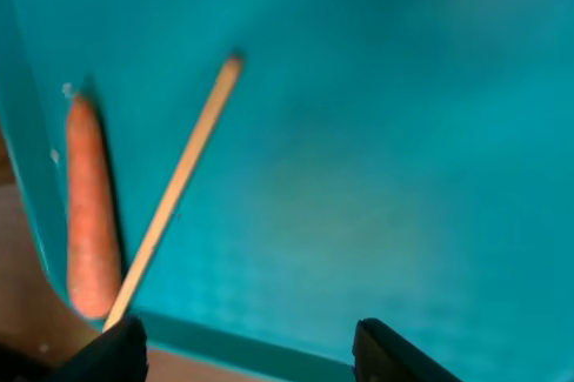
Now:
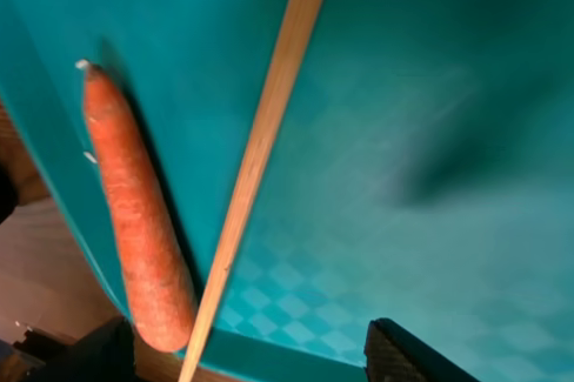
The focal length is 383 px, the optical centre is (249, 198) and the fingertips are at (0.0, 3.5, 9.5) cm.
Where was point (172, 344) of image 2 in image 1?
[97, 309]
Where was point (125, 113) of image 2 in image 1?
[95, 128]
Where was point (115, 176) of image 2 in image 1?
[80, 174]
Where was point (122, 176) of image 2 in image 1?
[86, 174]
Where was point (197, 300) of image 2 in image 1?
[122, 276]
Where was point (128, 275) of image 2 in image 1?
[73, 248]
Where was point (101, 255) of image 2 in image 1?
[47, 235]
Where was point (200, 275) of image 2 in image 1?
[127, 257]
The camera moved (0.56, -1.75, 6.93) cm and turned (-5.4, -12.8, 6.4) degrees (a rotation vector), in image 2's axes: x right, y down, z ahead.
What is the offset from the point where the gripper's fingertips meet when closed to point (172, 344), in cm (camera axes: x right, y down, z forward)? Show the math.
Same point in image 1: (97, 309)
Lens distortion: small
With the camera's turn undone = (97, 309) rotated by (5.4, 12.8, -6.4) degrees = (202, 276)
Shift in y = 276 - 344 = -68 px
Pixels from centre = 276 - 198 = 78 px
Depth = (focal length × move down - pixels from centre × move ahead) / shift = (383 × (-1.75) - 78 × 6.93) / (-68) = (-670.25 - 540.54) / (-68) = -1210.79 / (-68) = 17.8 cm
Right of the camera = (x - centre x) × depth / focal length = (172 - 249) × 17.8 / 383 = -3.6 cm
Down from the camera = (y - centre y) × depth / focal length = (344 - 198) × 17.8 / 383 = 6.8 cm
Offset = (right, down, depth) - fingertips = (-3.6, 6.8, 17.8) - (0.0, 3.5, 9.5) = (-3.6, 3.3, 8.3) cm
Is that point where the fingertips would close? no
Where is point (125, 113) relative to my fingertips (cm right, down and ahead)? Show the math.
Same point in image 1: (95, 128)
Lens distortion: small
With the camera's turn undone = (95, 128) rotated by (5.4, 12.8, -6.4) degrees = (177, 108)
Shift in x = 177 - 125 = 52 px
Pixels from centre = 177 - 249 = -72 px
Depth = (focal length × move right - pixels from centre × move ahead) / shift = (383 × 0.56 - (-72) × 6.93) / 52 = (214.48 - (-498.96)) / 52 = 713.44 / 52 = 13.7 cm
Right of the camera = (x - centre x) × depth / focal length = (125 - 249) × 13.7 / 383 = -4.4 cm
Down from the camera = (y - centre y) × depth / focal length = (113 - 198) × 13.7 / 383 = -3.0 cm
Offset = (right, down, depth) - fingertips = (-4.4, -3.0, 13.7) - (0.0, 3.5, 9.5) = (-4.4, -6.5, 4.2) cm
Is that point where the fingertips would close? no
